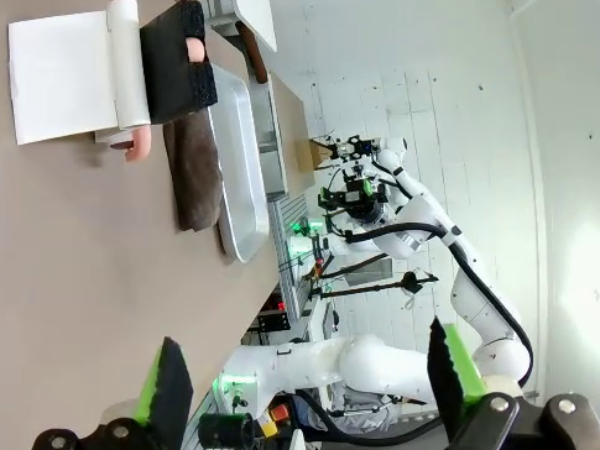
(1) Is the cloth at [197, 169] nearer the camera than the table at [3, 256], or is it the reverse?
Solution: The table.
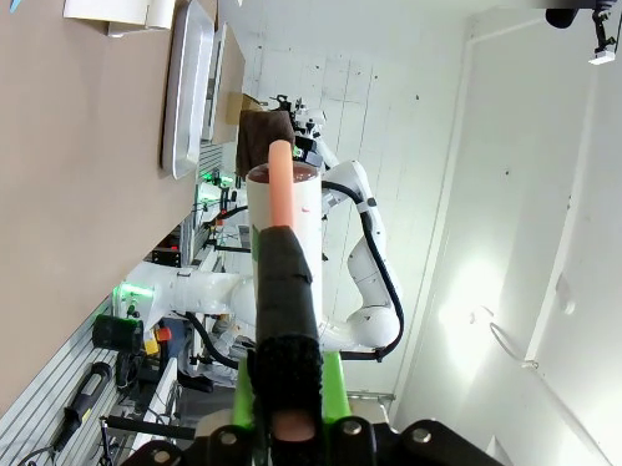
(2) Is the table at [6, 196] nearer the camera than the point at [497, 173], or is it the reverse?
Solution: The table at [6, 196].
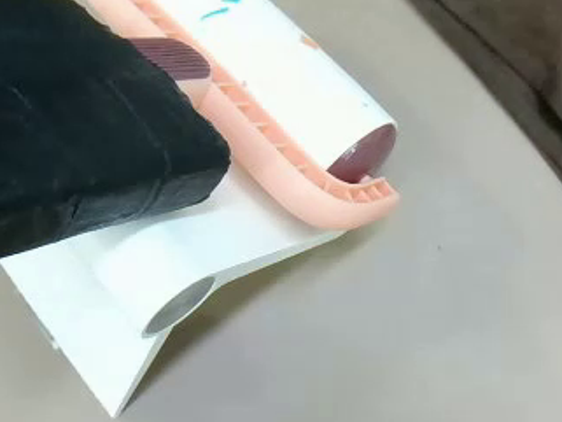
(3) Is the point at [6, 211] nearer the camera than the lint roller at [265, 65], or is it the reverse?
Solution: The point at [6, 211].
